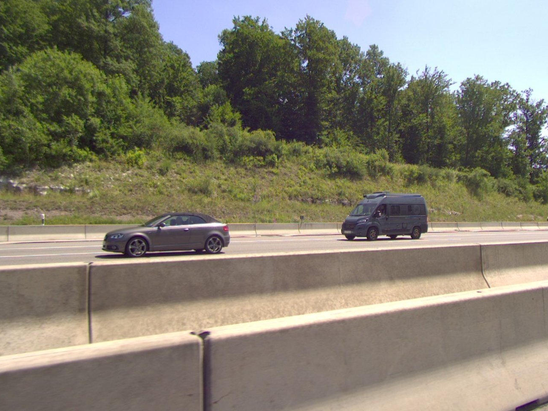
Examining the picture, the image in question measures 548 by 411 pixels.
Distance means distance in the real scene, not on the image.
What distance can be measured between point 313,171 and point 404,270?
37.8 meters

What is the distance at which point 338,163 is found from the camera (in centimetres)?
4473

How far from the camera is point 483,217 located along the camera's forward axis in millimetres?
47014

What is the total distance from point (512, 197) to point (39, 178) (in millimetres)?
54654

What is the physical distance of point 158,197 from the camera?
3090 centimetres

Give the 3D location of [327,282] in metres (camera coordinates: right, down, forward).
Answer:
(0.70, 0.96, 5.42)

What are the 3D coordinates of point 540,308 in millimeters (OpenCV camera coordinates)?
(2277, 844, 3541)

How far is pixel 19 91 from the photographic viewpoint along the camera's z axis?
30098 millimetres

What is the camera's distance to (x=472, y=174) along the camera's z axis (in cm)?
5295

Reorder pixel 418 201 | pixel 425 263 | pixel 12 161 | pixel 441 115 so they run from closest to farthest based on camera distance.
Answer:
1. pixel 425 263
2. pixel 418 201
3. pixel 12 161
4. pixel 441 115

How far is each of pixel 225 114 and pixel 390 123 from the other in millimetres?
38926

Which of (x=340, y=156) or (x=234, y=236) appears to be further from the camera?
(x=340, y=156)

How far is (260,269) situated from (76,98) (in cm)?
3513

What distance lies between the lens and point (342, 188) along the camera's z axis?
4156 cm

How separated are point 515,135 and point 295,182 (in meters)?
57.7

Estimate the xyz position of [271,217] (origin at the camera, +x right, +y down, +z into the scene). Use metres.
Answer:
(-0.23, 0.93, 32.80)

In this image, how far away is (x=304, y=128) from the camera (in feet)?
185

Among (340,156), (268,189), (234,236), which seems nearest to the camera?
(234,236)

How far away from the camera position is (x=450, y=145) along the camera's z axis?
73.6m

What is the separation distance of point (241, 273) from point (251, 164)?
35.5 metres

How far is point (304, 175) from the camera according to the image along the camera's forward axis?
41181mm

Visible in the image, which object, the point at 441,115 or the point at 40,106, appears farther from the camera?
the point at 441,115

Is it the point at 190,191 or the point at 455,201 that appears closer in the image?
the point at 190,191
